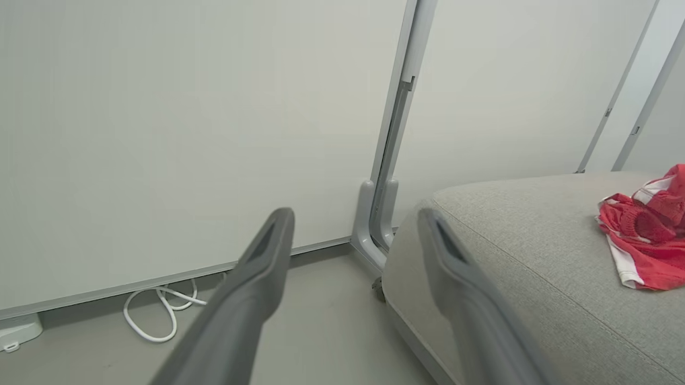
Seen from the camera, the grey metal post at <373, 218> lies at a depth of 895 mm.
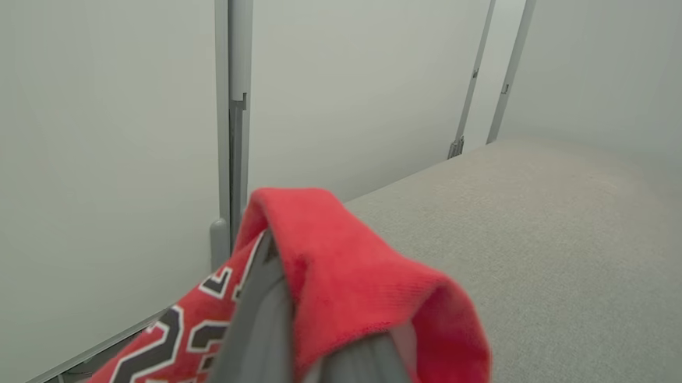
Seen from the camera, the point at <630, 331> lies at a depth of 454 mm.
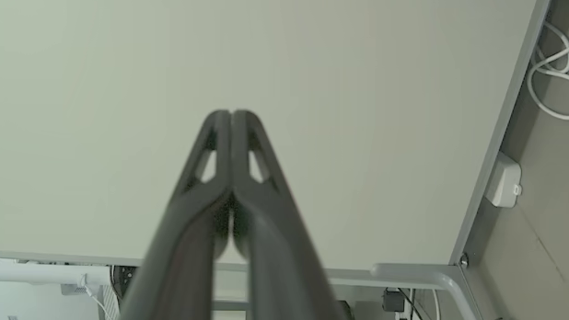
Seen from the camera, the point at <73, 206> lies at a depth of 908 mm.
